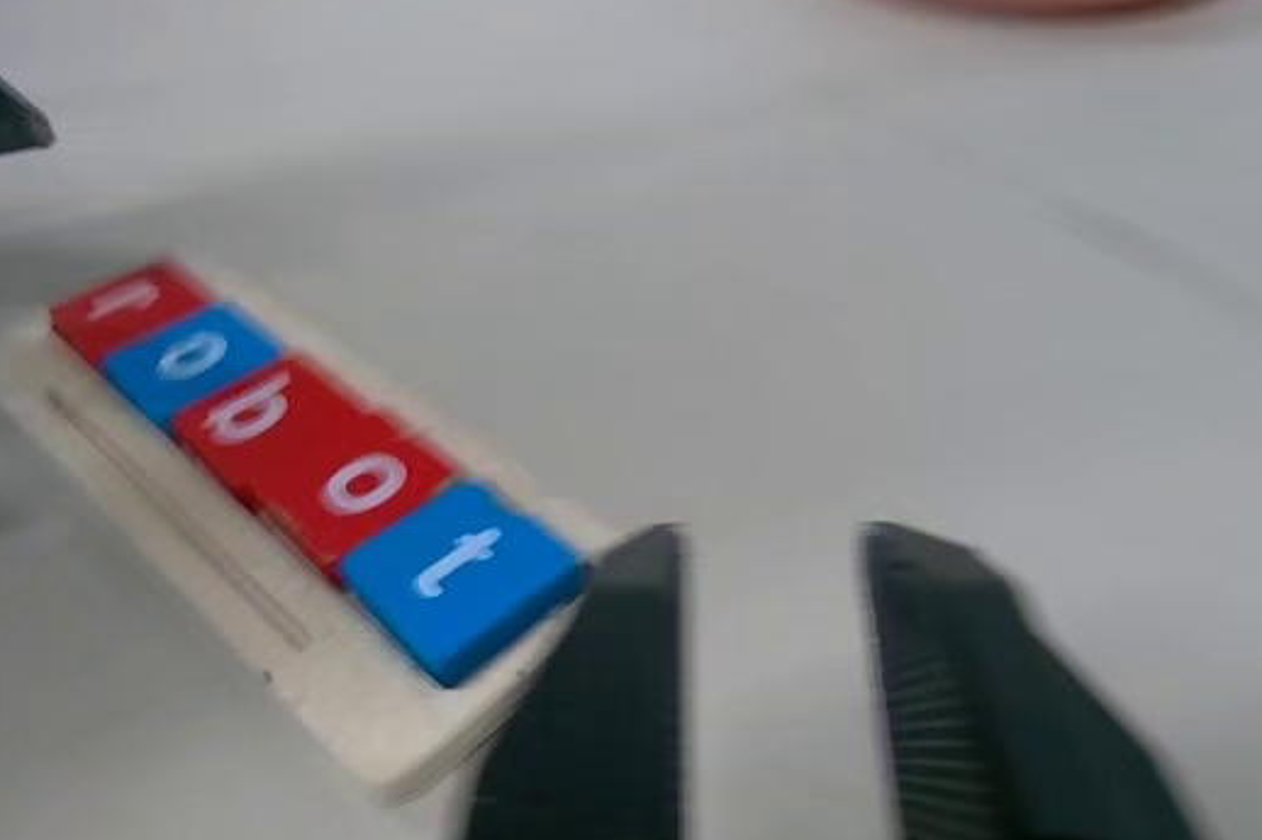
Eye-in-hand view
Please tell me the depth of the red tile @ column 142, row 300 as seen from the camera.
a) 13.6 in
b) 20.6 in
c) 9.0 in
c
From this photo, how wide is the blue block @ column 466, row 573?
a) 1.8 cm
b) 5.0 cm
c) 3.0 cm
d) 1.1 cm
c
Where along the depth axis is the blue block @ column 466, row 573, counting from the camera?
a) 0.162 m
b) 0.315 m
a
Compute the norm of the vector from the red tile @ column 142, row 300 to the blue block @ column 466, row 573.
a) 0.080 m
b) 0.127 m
b
